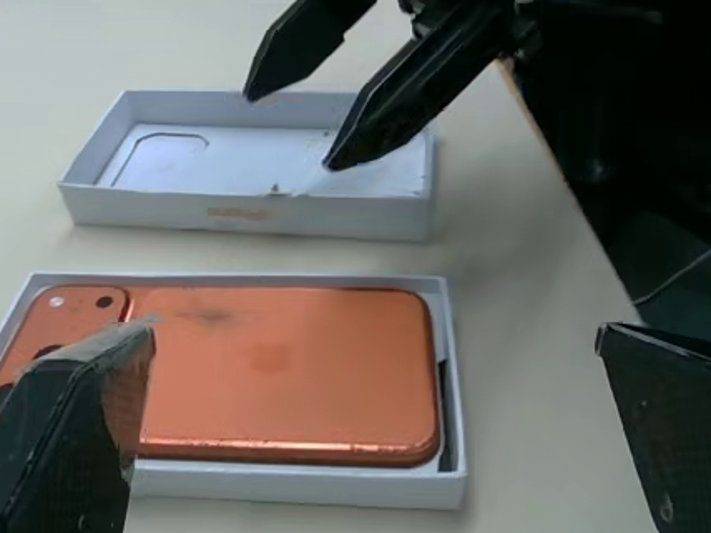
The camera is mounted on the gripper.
which is nearer, the spot at pixel [509, 47] or the spot at pixel [39, 210]
Answer:
the spot at pixel [509, 47]
which is nearer, the spot at pixel [376, 80] or the spot at pixel [68, 215]
Answer:
the spot at pixel [376, 80]
which is nearer, the spot at pixel [437, 176] or the spot at pixel [313, 19]
Answer:
the spot at pixel [313, 19]
How far into the scene is the spot at pixel [75, 205], counting from the camera? Answer in m.
Answer:
0.331 m
Give an estimate of the distance between the spot at pixel [75, 205] and the spot at pixel [68, 215]. Answer in m.
Answer:
0.018 m
What is the Euclidean distance between the spot at pixel [376, 80] and the spot at pixel [313, 19]? Answer in m.
Answer:
0.068 m
